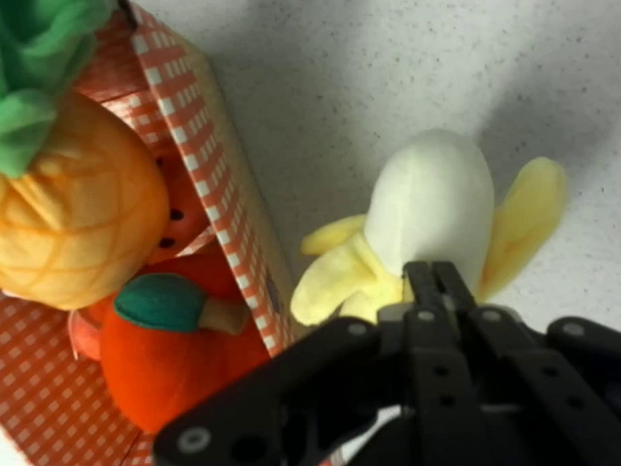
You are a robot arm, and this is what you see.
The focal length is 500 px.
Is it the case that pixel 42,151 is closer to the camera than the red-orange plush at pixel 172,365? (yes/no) yes
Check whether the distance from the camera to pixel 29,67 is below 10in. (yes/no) yes
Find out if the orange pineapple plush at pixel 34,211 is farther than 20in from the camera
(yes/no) no
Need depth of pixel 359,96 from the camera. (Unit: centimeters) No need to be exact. 26cm
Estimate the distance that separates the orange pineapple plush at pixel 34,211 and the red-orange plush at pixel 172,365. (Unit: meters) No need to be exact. 0.09m
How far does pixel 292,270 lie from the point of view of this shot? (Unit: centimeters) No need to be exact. 31cm
